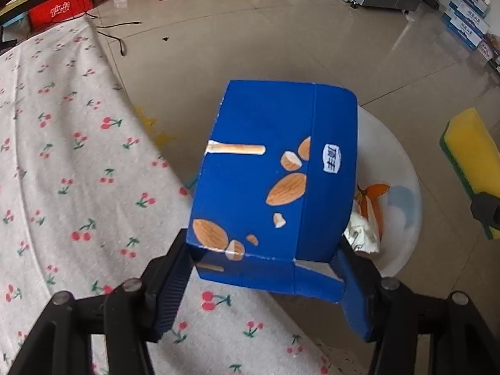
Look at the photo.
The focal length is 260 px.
1. Poking the sponge so it moves toward the image's vertical centre line: left or right side?
right
2. Turning the picture 90 degrees clockwise into portrait, which half would hold the sponge, the top or bottom?
bottom
